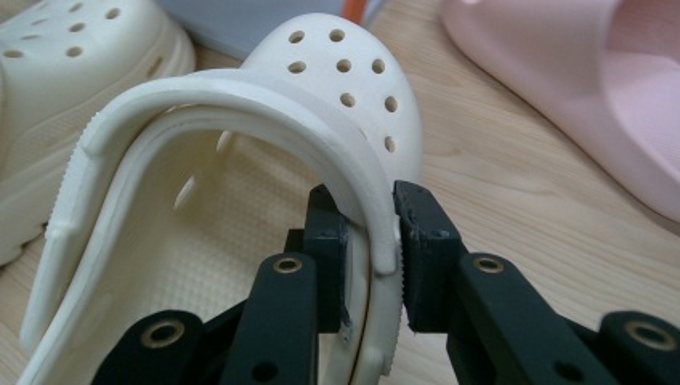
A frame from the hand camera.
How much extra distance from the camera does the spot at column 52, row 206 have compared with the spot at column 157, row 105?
146mm
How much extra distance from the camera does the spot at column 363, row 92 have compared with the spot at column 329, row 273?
60mm
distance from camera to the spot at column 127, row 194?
83mm
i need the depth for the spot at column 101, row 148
74mm
